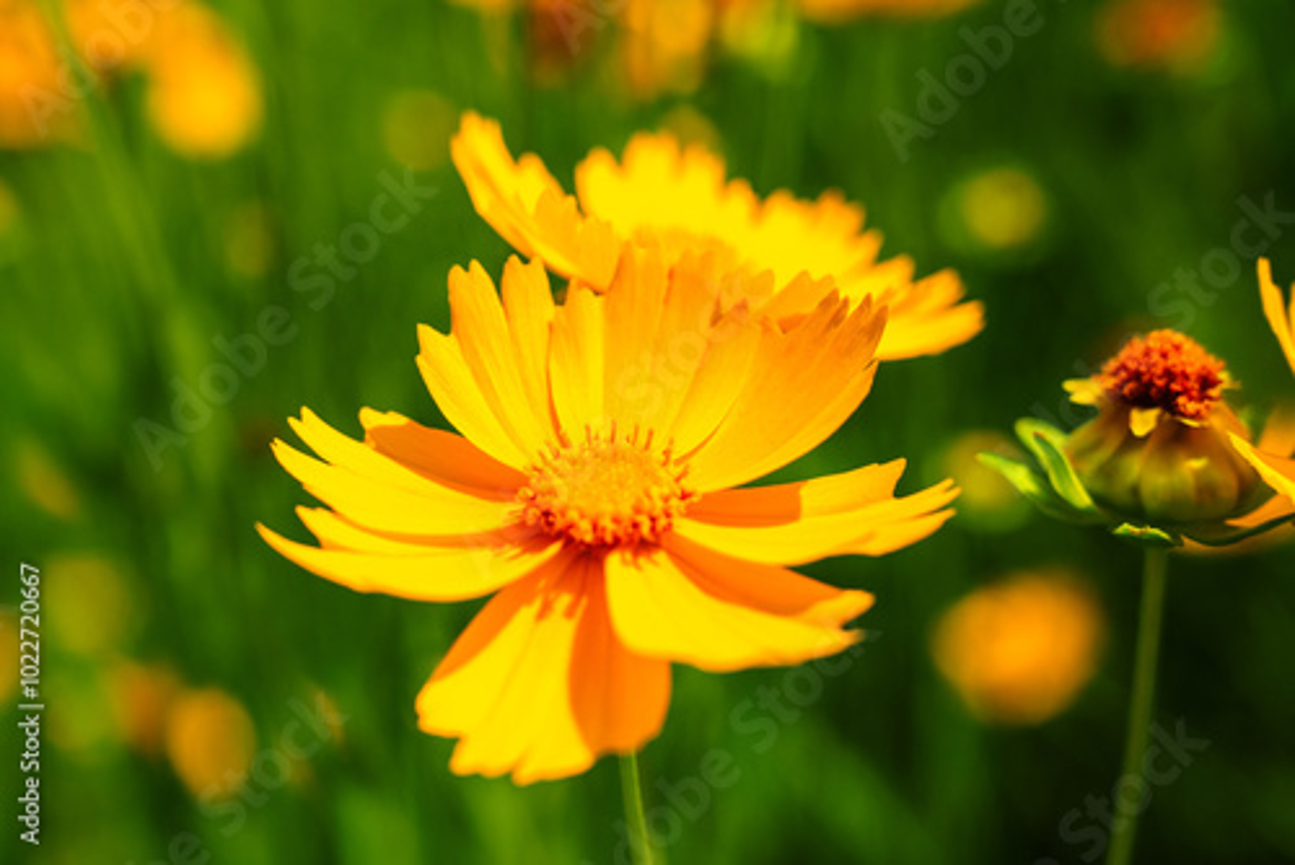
the flower disc floret at (607, 493) depth (from camera) (inches): 5.9
measured depth of the green sepal at (1034, 488) (inches): 5.9
the yellow flower at (607, 503) depth value (inches): 5.9
